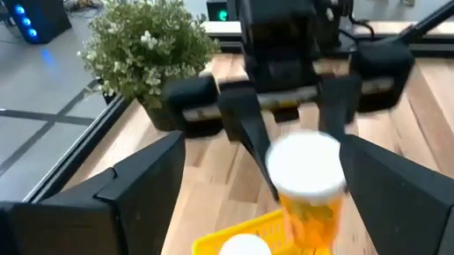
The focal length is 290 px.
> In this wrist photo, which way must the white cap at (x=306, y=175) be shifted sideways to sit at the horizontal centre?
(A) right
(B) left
B
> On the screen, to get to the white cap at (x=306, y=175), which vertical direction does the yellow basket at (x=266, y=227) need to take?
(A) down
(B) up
B
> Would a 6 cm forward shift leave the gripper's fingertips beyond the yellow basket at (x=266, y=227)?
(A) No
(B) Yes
A
